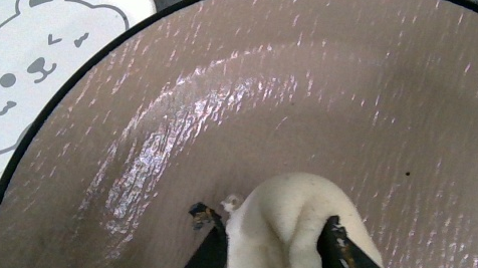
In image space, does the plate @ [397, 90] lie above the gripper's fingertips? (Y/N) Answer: Y.
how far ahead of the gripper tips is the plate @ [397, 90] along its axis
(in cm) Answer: 7.7
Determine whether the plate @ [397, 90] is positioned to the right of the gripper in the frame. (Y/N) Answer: Y.
